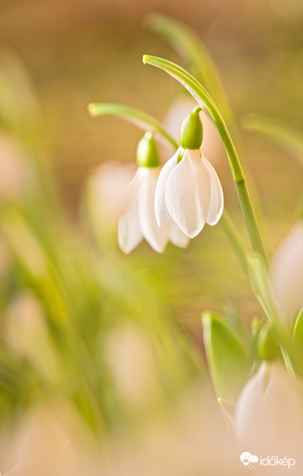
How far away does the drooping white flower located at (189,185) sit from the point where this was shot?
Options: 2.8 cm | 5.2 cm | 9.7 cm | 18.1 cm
18.1 cm
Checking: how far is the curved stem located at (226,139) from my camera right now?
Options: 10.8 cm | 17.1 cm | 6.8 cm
17.1 cm
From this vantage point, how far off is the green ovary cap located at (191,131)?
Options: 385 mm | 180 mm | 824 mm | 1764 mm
180 mm
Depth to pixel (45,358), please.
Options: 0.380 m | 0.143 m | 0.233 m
0.233 m
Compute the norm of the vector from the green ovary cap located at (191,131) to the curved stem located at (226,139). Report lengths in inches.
0.4 in.
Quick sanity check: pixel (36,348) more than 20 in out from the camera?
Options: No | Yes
No
